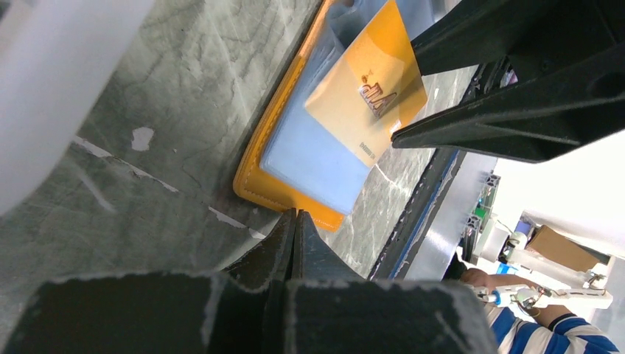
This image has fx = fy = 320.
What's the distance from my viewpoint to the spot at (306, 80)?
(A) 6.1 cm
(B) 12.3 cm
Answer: B
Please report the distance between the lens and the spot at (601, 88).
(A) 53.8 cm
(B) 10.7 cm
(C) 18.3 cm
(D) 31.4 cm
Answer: B
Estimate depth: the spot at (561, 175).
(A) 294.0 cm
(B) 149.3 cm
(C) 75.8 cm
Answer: B
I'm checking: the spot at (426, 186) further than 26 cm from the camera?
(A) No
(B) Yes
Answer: B
